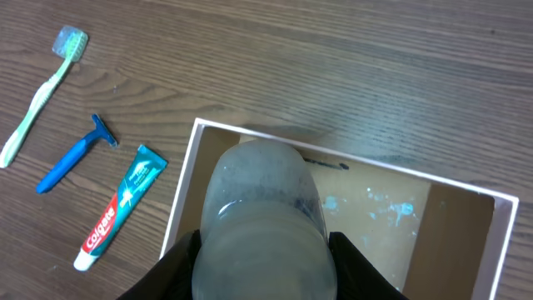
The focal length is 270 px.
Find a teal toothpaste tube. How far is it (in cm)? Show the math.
Location: (148, 165)
Opposite edges: (87, 269), (154, 152)
Span in pixels = √((154 − 87)² + (269 − 152)²) = 135 px
Real span ≈ 14.4 cm
Depth = focal length × real span / span in pixels = 270 × 14.4 / 135 = 28.8 cm
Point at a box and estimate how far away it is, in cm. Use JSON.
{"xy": [426, 223], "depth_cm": 23.7}
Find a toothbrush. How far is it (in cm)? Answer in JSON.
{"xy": [71, 41], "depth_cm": 30.3}
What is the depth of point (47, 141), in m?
0.32
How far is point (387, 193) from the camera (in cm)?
24.5
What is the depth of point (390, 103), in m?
0.25
